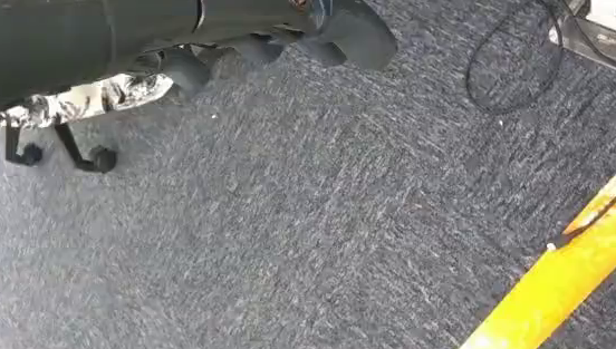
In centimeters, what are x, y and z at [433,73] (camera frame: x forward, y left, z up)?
(68.9, -17.3, 14.0)

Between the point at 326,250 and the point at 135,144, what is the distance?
596 millimetres

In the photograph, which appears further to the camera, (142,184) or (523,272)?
(142,184)

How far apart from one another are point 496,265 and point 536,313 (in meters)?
0.070

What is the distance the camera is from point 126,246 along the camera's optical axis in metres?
1.050

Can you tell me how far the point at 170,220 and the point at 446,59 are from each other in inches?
24.17

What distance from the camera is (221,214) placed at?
2.912 feet

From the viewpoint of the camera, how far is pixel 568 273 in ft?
1.786

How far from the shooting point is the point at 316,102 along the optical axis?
0.805 metres

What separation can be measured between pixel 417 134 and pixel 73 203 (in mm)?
960

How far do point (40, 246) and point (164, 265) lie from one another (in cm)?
57.8

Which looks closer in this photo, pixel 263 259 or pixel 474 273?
pixel 474 273

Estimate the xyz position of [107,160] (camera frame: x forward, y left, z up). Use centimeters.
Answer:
(113.2, 48.5, 3.5)

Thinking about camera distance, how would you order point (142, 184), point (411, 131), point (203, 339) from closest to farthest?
point (411, 131) < point (203, 339) < point (142, 184)

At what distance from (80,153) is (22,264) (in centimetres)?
41.9

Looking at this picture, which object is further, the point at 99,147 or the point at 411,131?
the point at 99,147

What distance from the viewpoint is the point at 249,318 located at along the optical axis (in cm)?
80.4

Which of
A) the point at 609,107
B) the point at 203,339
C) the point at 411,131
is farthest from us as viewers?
the point at 203,339

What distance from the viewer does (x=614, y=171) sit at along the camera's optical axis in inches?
21.14

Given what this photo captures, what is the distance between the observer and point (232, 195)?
880 mm

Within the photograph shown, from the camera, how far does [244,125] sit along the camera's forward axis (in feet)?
2.938

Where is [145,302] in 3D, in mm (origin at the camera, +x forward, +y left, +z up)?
(975, 345, -272)

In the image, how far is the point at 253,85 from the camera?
902 millimetres
